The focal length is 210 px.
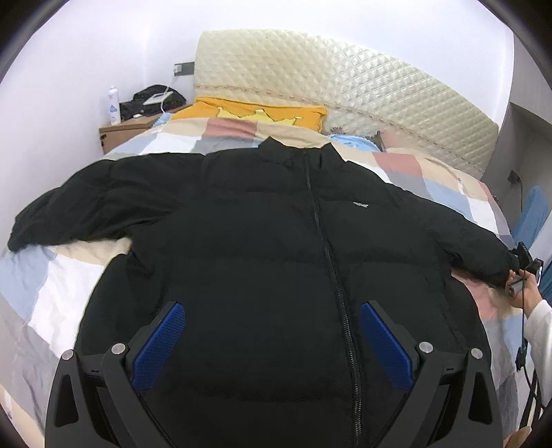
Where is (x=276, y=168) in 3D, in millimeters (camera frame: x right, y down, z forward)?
(6, -152, 433)

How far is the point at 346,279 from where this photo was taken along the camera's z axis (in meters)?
0.25

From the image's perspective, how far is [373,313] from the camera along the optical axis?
0.09 metres

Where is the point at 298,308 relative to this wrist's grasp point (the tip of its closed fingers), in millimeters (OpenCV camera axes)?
(26, 36, 79)

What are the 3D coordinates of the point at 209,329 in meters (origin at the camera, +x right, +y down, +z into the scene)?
(-0.060, 0.086, 0.181)

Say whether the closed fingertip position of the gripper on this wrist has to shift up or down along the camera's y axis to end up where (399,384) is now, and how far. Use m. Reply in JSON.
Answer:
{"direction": "down", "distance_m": 0.023}

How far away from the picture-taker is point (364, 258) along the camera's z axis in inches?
10.87

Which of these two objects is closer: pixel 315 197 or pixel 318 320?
pixel 318 320

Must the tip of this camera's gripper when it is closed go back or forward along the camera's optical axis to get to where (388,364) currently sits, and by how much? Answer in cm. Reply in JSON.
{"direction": "back", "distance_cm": 5.9}

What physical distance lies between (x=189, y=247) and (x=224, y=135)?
510 mm

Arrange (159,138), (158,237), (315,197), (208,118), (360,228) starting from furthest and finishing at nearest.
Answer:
(208,118) → (159,138) → (315,197) → (360,228) → (158,237)

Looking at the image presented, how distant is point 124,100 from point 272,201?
1.33 metres

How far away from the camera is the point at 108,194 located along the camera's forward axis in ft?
0.94

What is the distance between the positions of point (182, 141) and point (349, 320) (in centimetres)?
68.0

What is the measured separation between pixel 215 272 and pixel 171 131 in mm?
661

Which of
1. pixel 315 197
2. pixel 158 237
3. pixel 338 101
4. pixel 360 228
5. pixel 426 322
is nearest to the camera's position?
pixel 426 322

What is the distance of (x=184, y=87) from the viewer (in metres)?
0.96

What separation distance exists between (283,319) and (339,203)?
0.26m

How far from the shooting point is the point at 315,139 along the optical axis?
652 mm

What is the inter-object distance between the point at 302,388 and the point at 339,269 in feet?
0.51

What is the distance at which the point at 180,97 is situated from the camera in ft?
3.21

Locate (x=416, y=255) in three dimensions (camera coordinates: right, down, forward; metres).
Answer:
(0.242, 0.027, 0.298)

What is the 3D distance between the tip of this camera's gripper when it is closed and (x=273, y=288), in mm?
98

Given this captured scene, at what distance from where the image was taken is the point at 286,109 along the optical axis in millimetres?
777

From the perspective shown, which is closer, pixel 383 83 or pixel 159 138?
pixel 159 138

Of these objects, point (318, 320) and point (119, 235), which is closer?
point (318, 320)

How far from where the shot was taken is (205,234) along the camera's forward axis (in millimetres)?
280
